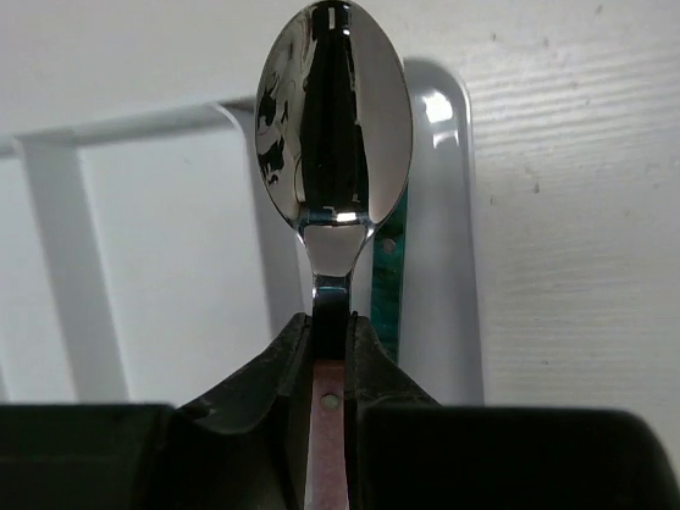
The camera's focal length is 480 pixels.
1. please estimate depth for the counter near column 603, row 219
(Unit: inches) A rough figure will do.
7 inches
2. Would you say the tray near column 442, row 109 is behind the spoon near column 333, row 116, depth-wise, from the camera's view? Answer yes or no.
yes
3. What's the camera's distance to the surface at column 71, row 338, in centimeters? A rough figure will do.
25 centimeters
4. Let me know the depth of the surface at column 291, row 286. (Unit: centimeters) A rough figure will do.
22 centimeters
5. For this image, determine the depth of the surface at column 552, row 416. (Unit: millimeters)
33 millimeters
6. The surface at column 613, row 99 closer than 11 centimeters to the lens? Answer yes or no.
no
